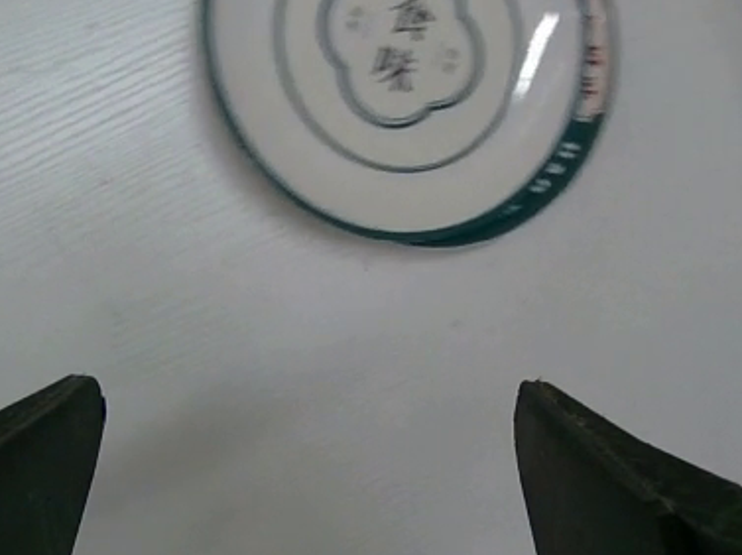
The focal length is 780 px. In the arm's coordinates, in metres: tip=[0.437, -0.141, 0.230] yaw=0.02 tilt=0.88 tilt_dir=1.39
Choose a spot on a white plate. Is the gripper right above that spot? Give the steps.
White plate: pixel (406, 6)
Where the gripper would land: (215, 331)
Offset right in the image ≈ 0.085 m
Offset up in the image ≈ 0.147 m
Image right, in the arm's axes = (cos(yaw), sin(yaw)) = (cos(0.02), sin(0.02)) = (1.000, 0.020)
Image up, in the arm's axes = (-sin(yaw), cos(yaw)) = (-0.020, 1.000)
Move = offset right × image right + offset up × image up = 0.085 × (1.000, 0.020) + 0.147 × (-0.020, 1.000) = (0.082, 0.149) m
Goal = tip + move = (0.437, -0.141) + (0.082, 0.149) = (0.519, 0.008) m
Length of the move = √(0.082² + 0.149²) = 0.170 m
Lined up (within 0.02 m)? 0.170 ≥ 0.02, so no
